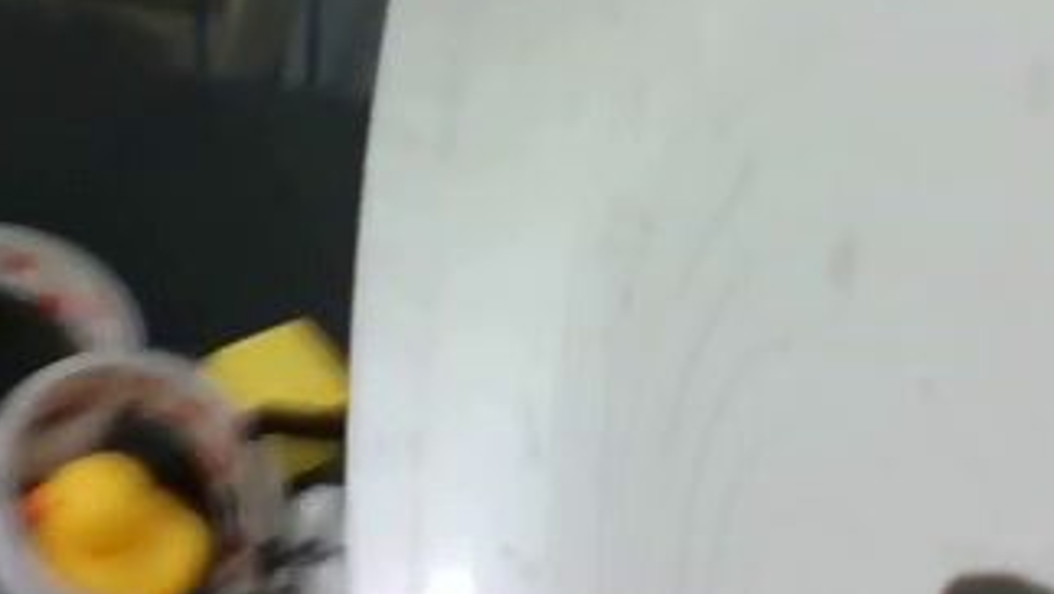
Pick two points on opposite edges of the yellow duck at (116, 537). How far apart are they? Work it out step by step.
Actual size ≈ 3.9 cm
Edge pixels: (69, 585), (163, 490)
Size in the image = √((163 - 69)² + (585 - 490)²) = 134 px
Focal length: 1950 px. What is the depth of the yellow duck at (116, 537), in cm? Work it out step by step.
Depth = focal length × actual size / size in the image = 1950 × 3.9 / 134 = 56.8 cm
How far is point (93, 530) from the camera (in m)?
0.55
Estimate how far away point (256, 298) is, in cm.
64.3
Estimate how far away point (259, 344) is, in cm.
61.0
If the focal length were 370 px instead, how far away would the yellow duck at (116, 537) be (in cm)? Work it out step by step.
Depth = focal length × actual size / size in the image = 370 × 3.9 / 134 = 10.8 cm
